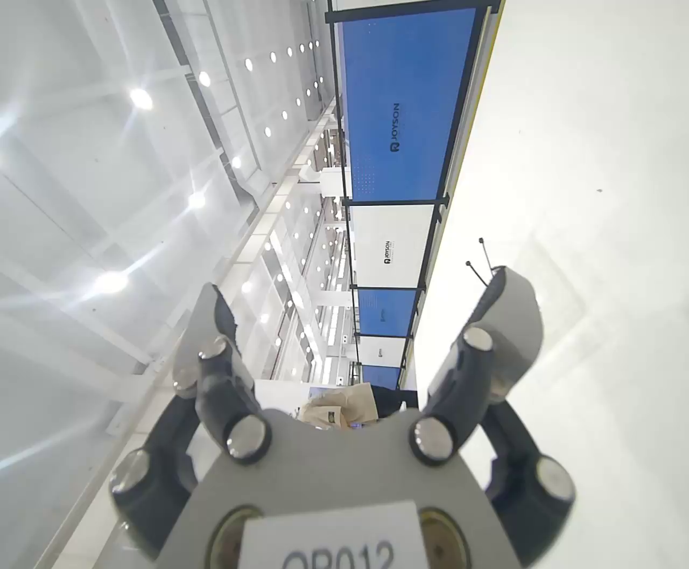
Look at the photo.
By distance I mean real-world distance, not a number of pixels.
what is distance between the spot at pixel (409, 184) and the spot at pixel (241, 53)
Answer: roughly 5.86 m
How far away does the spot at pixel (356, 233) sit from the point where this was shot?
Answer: roughly 2.90 m
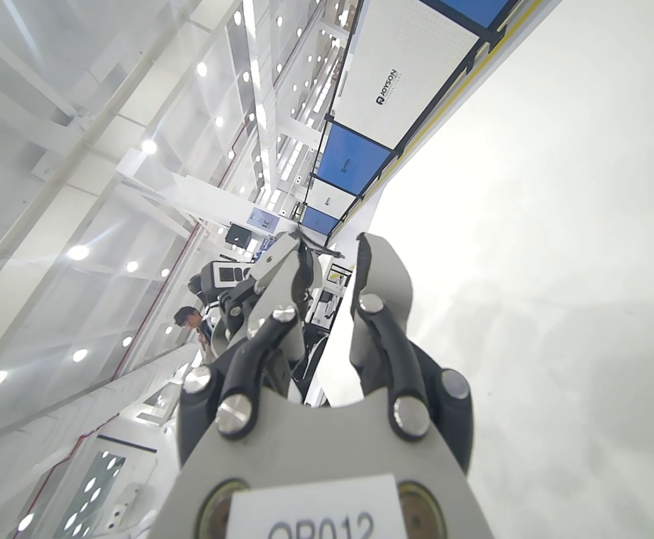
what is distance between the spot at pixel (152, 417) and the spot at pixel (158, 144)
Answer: roughly 7.04 m
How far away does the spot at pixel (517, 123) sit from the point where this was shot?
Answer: roughly 0.25 m
